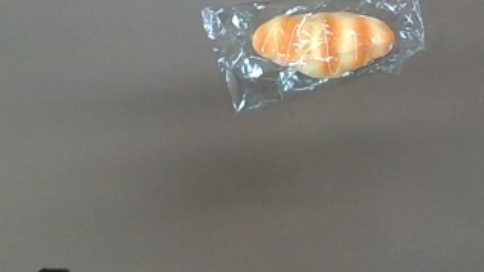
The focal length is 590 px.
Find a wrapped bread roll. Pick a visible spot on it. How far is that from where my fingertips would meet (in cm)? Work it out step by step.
Where the fingertips would meet: pixel (241, 251), depth ~ 16.3 cm
Wrapped bread roll: pixel (319, 38), depth ~ 55.7 cm
Ahead = object depth - fingertip depth = 55.7 - 16.3 = 39.4 cm
Right of the fingertips ~ 4.5 cm
Down from the fingertips ~ -7.4 cm
Total distance = sqrt(ahead**2 + right**2 + down**2) = sqrt(39.4**2 + 4.5**2 + (-7.4)**2) = 40.3 cm
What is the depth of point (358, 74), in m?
0.580
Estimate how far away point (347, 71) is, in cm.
57.5
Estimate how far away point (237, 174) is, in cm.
60.2
